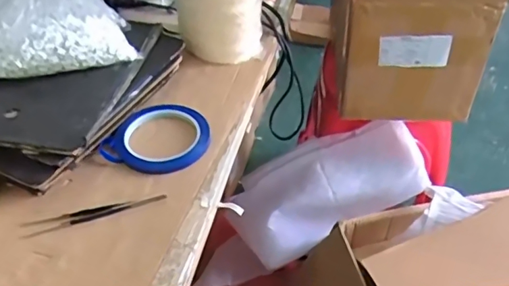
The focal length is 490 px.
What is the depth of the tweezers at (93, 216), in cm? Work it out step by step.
Edges: (21, 226), (164, 195)
Real size parallel to the image plane ≈ 13.9 cm
Size in the image = √((164 − 21)² + (226 − 195)²) = 146 px
Depth = focal length × real size ÷ size in the image = 490 × 13.9 ÷ 146 = 46.7 cm
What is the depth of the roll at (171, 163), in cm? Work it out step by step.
Edges: (99, 145), (209, 145)
Real size parallel to the image plane ≈ 12.0 cm
Size in the image = 209 − 99 = 110 px
Depth = focal length × real size ÷ size in the image = 490 × 12.0 ÷ 110 = 53.5 cm
